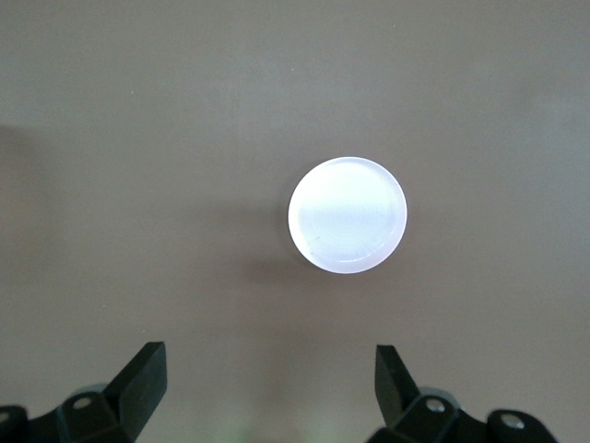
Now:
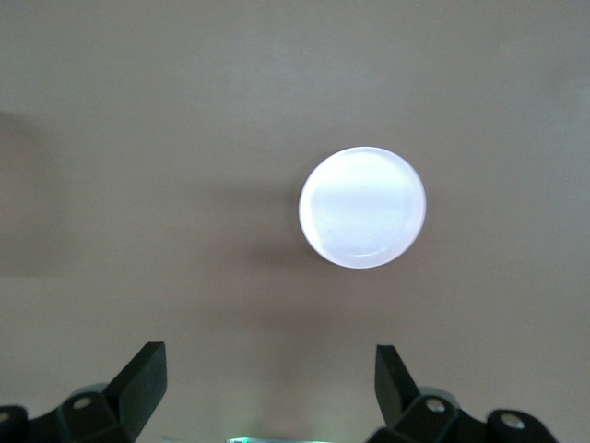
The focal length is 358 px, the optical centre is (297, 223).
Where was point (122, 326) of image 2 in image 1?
[115, 335]
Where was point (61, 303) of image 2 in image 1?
[54, 313]
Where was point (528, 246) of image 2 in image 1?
[507, 250]
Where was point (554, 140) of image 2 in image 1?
[526, 149]
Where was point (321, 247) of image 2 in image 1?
[309, 254]
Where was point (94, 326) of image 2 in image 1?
[87, 335]
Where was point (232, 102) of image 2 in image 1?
[223, 116]
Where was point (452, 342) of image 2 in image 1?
[438, 345]
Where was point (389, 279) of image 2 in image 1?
[376, 283]
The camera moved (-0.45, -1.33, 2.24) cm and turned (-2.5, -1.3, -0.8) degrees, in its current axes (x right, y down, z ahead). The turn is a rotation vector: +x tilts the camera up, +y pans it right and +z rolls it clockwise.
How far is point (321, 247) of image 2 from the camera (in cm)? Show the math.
Match in image 1: (309, 254)
Lens distortion: small
Corrected for the turn = (309, 254) rotated by (2.5, 1.3, 0.8) degrees = (317, 239)
Shift in y = 239 − 247 = -8 px, too small to triangulate
Depth ≈ 54.9 cm
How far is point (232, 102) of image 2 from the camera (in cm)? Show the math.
Match in image 1: (223, 116)
Lens distortion: small
Corrected for the turn = (223, 116) rotated by (2.5, 1.3, 0.8) degrees = (232, 98)
Shift in y = 98 − 102 = -4 px, too small to triangulate
Depth ≈ 51.0 cm
